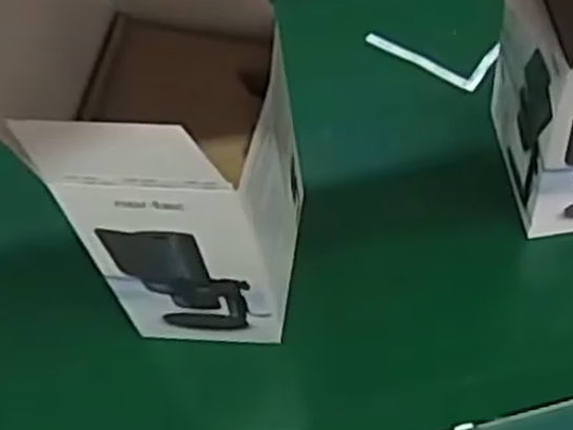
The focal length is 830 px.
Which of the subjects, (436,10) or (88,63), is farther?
(436,10)

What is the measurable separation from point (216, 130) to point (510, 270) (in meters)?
0.398

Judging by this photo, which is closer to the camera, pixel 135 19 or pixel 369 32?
pixel 135 19

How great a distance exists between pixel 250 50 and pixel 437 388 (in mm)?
407

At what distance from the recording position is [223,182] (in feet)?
1.640

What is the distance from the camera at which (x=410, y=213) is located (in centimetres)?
83.1

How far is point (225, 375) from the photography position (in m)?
0.796

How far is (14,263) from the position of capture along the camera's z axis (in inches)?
29.65

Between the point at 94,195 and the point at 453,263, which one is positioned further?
the point at 453,263

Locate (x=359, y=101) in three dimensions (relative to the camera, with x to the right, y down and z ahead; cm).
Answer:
(7.6, -11.9, 85.7)

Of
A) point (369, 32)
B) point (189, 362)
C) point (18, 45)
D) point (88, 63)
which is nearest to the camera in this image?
point (18, 45)

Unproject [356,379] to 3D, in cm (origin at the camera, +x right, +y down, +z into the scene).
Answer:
(6.9, 15.8, 81.5)

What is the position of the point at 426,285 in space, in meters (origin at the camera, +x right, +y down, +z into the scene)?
(0.140, 0.070, 0.823)

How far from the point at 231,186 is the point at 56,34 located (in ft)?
0.495

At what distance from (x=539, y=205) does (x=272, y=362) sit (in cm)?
29.6

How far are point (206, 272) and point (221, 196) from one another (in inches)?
3.99

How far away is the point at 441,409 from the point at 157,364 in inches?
10.75

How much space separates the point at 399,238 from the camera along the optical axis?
829 millimetres

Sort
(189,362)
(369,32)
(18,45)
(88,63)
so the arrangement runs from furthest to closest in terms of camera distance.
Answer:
1. (369,32)
2. (189,362)
3. (88,63)
4. (18,45)

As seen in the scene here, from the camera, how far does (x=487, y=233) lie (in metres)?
0.818

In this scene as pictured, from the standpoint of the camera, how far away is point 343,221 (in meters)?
0.831

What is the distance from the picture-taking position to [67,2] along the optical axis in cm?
54.8

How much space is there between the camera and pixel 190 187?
507 mm
